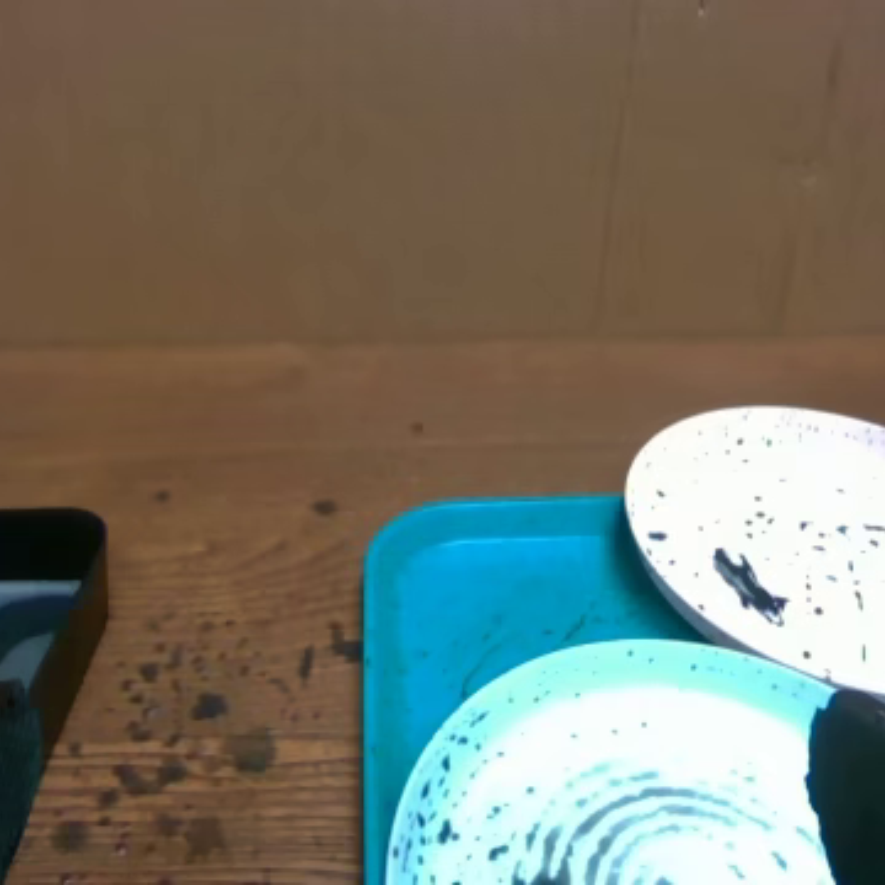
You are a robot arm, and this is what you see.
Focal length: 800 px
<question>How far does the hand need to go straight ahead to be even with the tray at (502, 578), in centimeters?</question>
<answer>23 cm</answer>
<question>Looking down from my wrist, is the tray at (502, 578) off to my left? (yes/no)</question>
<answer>no</answer>
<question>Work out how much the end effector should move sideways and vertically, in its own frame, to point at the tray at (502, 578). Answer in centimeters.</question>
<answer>right by 4 cm, down by 14 cm</answer>
